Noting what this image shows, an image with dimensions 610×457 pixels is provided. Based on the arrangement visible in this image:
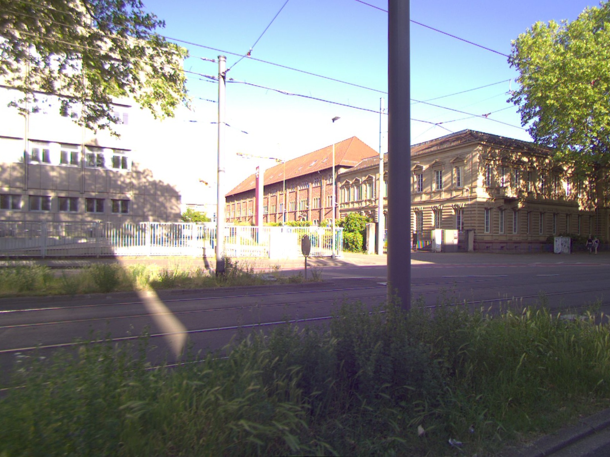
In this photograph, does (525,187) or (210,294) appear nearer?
(210,294)

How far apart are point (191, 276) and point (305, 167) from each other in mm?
57406

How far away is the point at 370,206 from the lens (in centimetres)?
4928

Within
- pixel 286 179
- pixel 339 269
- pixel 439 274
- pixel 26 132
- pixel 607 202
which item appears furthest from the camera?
pixel 286 179

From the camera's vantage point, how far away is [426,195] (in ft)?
133

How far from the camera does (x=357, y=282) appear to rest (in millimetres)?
11715

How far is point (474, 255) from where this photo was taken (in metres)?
27.7

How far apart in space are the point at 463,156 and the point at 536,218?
12.5m

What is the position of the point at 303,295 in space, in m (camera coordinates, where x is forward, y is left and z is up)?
(9.07, 0.03, -1.57)

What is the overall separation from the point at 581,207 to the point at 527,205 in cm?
1077

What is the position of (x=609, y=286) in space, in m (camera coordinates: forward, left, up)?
(11.24, -9.32, -1.71)

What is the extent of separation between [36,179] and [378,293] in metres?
40.2

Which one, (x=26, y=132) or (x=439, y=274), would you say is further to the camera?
(x=26, y=132)

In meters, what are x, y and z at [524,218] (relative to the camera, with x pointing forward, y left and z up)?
(38.48, -22.83, 1.03)

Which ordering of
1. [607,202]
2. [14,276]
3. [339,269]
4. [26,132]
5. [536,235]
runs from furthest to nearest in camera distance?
[607,202]
[536,235]
[26,132]
[339,269]
[14,276]

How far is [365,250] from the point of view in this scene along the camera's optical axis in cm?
2955

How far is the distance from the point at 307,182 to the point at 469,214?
34.3 meters

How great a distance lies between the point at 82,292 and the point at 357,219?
24.9m

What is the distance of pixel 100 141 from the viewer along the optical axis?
40.1 metres

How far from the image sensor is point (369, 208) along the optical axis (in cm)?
4968

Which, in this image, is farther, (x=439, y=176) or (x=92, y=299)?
(x=439, y=176)

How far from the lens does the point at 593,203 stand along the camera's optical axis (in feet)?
149

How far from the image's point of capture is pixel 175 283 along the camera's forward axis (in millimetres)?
9895
